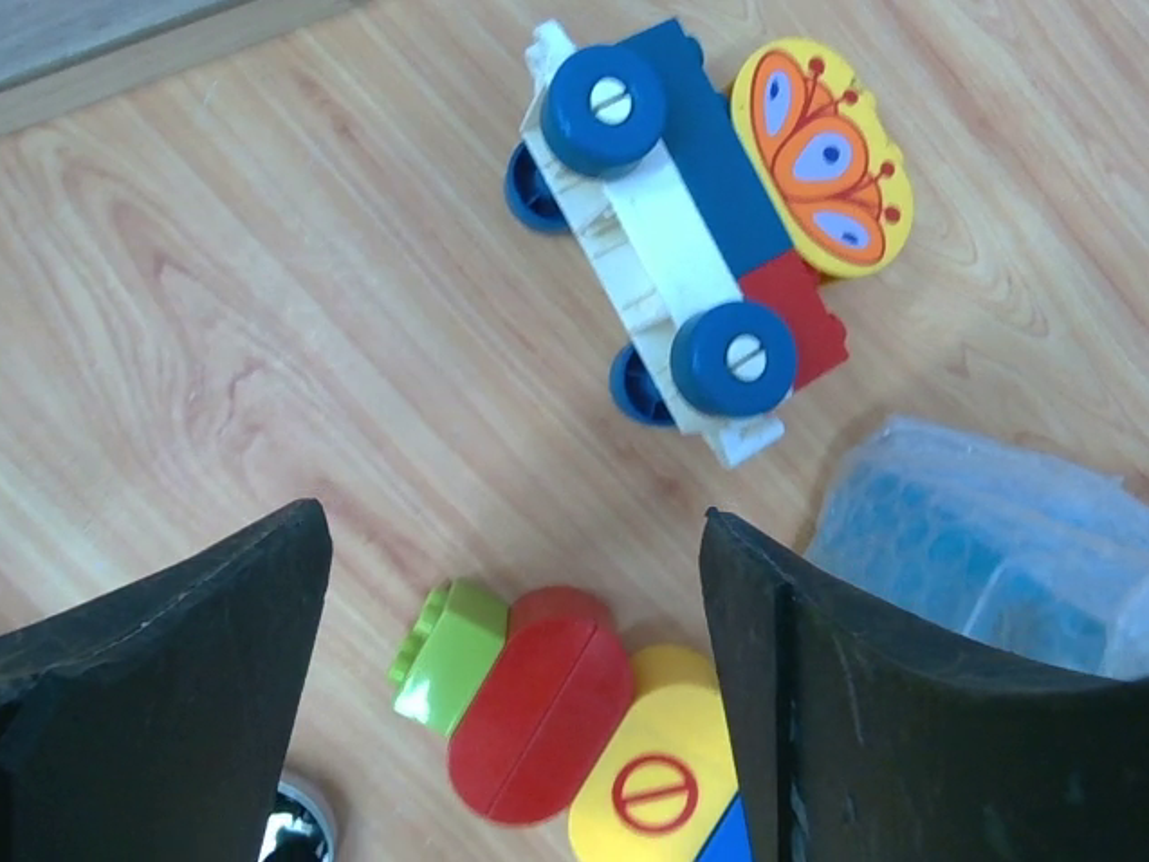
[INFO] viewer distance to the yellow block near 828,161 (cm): 19.7
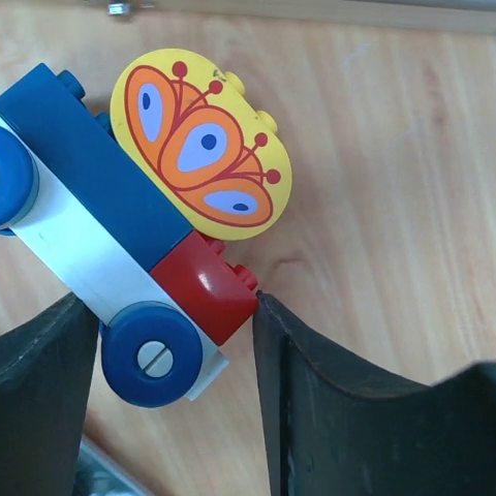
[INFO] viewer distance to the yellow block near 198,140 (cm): 13.3
